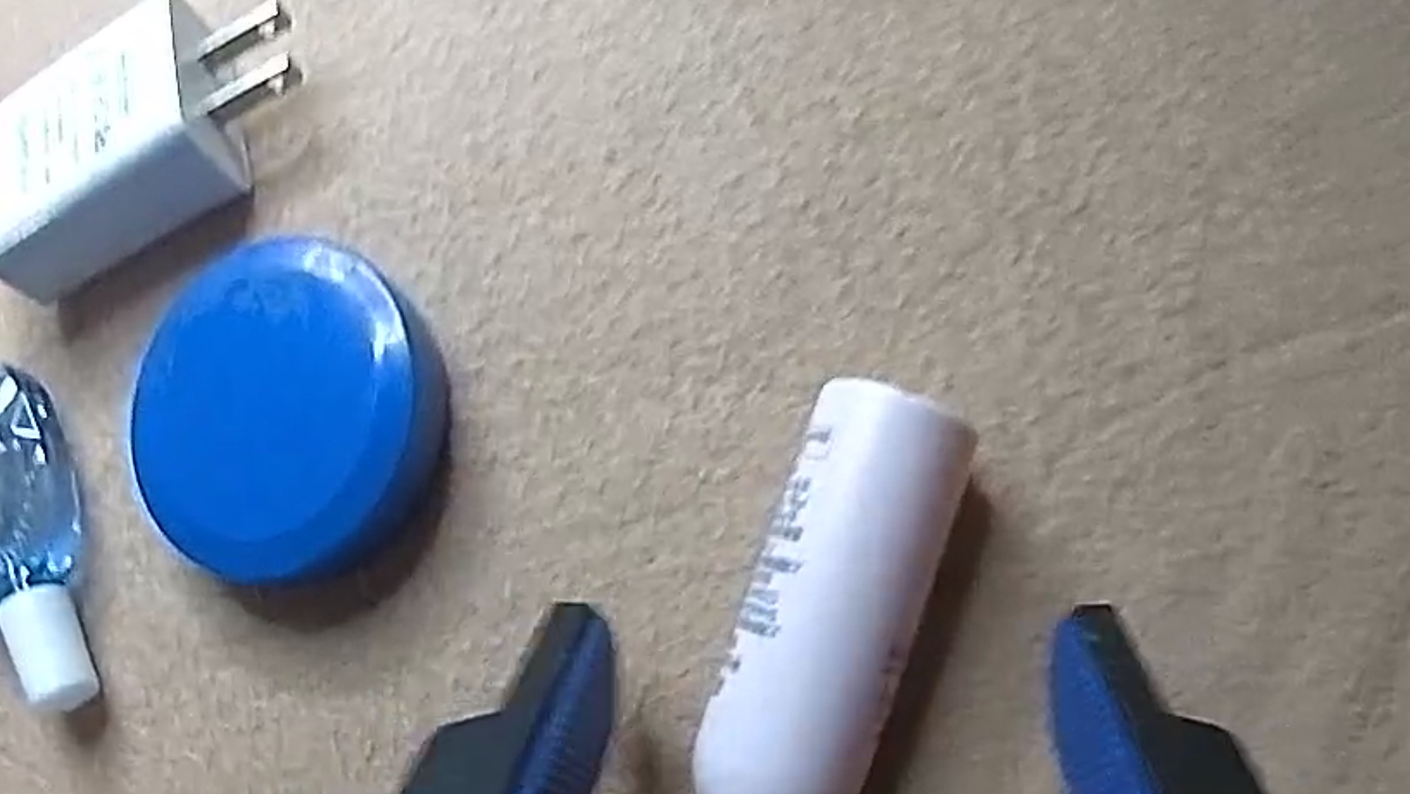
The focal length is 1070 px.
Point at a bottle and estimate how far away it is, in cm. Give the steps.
Pixel: (843, 608)
Opposite edges: (728, 654), (892, 711)
Apparent span = √((892 - 728)² + (711 - 654)²) = 174 px
Real span ≈ 2.0 cm
Depth = focal length · real span / apparent span = 1070 · 2.0 / 174 = 12.3 cm
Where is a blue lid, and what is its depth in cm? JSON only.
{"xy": [290, 409], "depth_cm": 13.2}
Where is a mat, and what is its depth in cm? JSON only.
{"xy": [1343, 125], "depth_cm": 15.5}
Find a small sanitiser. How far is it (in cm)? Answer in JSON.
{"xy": [6, 496], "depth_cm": 12.9}
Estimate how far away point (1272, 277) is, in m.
0.148
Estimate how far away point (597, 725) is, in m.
0.109
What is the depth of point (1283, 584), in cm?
13.4
